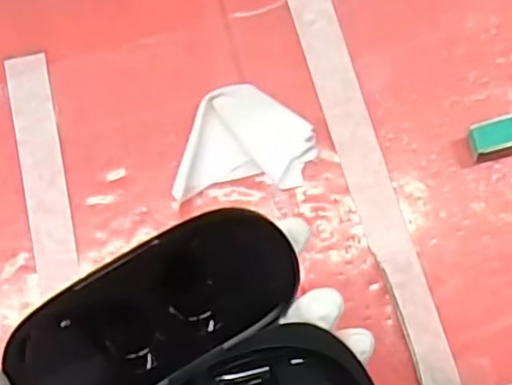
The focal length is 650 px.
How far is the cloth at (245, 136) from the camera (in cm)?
29.3
